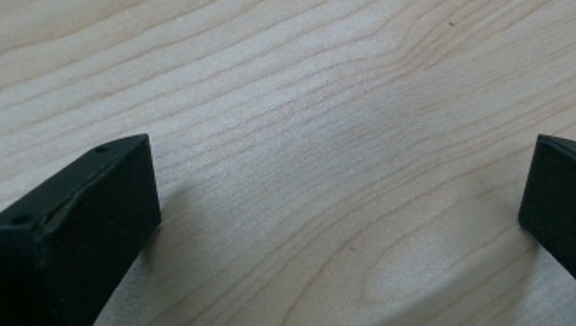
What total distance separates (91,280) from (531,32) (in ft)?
0.441

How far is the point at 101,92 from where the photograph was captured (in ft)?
0.369

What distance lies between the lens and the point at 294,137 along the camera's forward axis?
104 mm

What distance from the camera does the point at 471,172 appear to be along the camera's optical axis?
0.321 ft

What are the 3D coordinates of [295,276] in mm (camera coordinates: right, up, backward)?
(2, -27, -91)

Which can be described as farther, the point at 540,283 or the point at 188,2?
the point at 188,2

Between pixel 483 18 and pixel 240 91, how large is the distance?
0.081m

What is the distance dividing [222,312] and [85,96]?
7.4 cm

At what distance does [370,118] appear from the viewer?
4.13 inches

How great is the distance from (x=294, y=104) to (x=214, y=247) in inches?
1.74

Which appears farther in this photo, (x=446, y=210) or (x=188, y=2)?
(x=188, y=2)

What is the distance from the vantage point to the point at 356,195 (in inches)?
3.84

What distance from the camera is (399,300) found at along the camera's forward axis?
8.8 centimetres

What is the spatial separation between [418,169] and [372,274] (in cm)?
3.0

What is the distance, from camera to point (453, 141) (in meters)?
0.101

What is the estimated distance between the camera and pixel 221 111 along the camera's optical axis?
0.355 ft

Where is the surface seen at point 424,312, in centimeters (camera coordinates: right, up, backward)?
(3.2, -3.5, -8.7)

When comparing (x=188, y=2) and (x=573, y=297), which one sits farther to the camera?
(x=188, y=2)

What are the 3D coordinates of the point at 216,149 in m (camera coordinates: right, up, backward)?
(-0.019, 0.004, -0.104)

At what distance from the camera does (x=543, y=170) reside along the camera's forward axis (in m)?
0.075

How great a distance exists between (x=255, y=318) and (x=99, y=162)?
0.048 m
